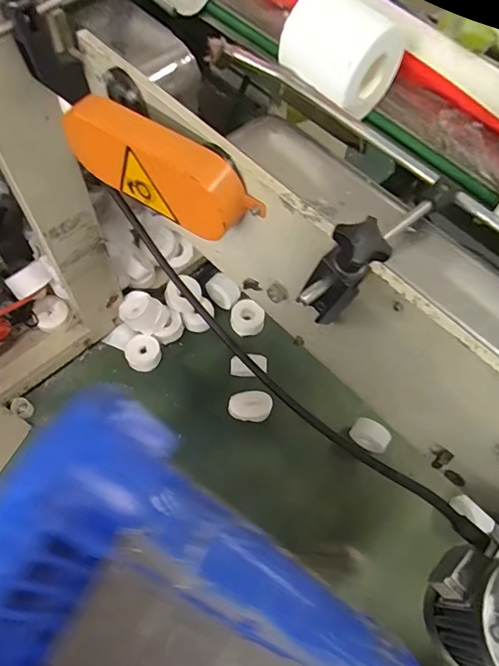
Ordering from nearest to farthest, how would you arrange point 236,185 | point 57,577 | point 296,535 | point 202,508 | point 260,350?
point 57,577 → point 202,508 → point 236,185 → point 296,535 → point 260,350

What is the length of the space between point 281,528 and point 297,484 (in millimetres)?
119

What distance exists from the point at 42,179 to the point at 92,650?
2.473 ft

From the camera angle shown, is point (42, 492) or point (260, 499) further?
point (260, 499)

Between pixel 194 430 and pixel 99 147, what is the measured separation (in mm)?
745

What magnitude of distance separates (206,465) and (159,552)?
35.01 inches

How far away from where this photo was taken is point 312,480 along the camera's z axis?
1.121 metres

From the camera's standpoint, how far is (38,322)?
3.824 ft

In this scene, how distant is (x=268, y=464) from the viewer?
1147 mm

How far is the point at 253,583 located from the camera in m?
0.291

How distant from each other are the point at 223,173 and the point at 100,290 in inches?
26.53

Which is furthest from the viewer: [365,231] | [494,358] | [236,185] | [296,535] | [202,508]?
[296,535]

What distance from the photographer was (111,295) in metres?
1.151

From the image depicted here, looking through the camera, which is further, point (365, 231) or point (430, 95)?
point (430, 95)

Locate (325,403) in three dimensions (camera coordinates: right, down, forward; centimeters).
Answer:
(20.8, 20.1, 120.4)

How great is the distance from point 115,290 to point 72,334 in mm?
167

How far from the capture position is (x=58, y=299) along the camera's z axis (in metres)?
1.173

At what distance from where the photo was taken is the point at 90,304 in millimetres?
1134

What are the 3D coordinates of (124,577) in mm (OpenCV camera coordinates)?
(-80, 157, 260)

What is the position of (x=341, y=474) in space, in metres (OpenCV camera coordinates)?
(0.237, 0.371, 1.109)

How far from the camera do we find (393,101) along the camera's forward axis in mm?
600

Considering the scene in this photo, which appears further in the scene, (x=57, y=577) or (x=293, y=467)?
(x=293, y=467)

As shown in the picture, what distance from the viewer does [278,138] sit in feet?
1.919
